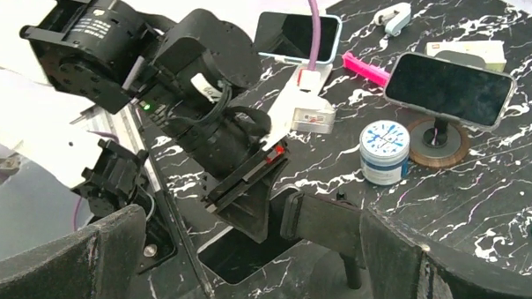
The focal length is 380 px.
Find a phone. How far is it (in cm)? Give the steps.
Location: (461, 93)
Opposite edges: (392, 73), (506, 105)
Size in pixels = sqrt((506 - 392)^2 + (105 - 73)^2) = 118 px
Actual size: about 14.6 cm
Depth = focal length * actual size / size in pixels = 380 * 14.6 / 118 = 47.0 cm
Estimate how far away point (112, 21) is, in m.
0.300
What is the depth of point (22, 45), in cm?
29.4
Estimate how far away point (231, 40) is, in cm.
29.4
